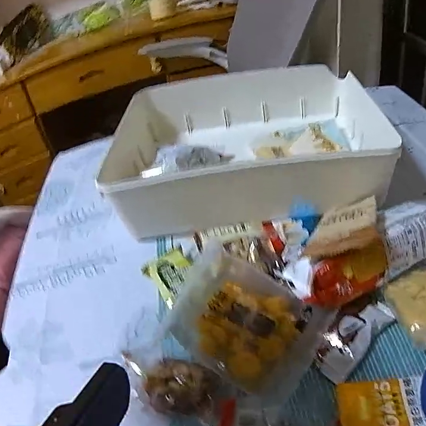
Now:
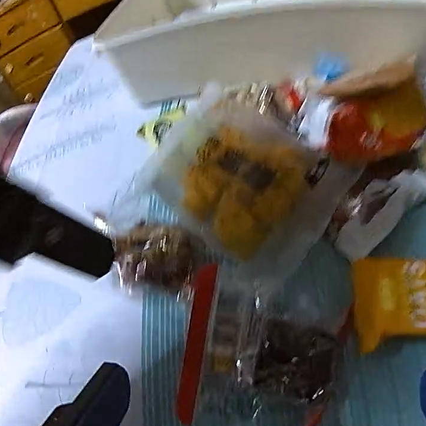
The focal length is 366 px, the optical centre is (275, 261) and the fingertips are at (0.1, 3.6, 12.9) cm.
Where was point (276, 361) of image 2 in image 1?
out of view
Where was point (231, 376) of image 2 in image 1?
out of view
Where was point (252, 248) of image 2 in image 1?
[260, 383]
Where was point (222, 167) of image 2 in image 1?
[231, 319]
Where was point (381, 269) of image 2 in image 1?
[357, 389]
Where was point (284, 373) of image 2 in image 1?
out of view
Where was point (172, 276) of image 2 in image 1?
[196, 404]
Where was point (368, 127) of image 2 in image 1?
[342, 278]
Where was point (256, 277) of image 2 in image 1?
[265, 404]
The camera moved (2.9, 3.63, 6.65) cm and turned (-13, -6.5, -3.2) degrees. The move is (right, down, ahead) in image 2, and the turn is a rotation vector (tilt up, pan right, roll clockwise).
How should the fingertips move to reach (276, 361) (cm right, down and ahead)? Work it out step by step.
In image 1: out of view, so can't triangulate
Depth: about 18.7 cm
Right of the camera = (x - centre x) * depth / focal length = (276 - 275) * 18.7 / 366 = 0.1 cm
Down from the camera = (y - centre y) * depth / focal length = (361 - 261) * 18.7 / 366 = 5.1 cm
Offset = (right, down, depth) - fingertips = (0.1, 5.1, 18.7) - (0.1, 3.6, 12.9) = (0.0, 1.5, 5.8) cm
Would the fingertips close on that exact spot? no
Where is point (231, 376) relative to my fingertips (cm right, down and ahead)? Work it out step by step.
In image 1: out of view, so can't triangulate
Depth: about 18.8 cm
Right of the camera: about -2.3 cm
Down from the camera: about 6.1 cm
Offset = (right, down, depth) - fingertips = (-2.3, 6.1, 18.8) - (0.1, 3.6, 12.9) = (-2.4, 2.5, 5.9) cm
Would the fingertips close on that exact spot? no
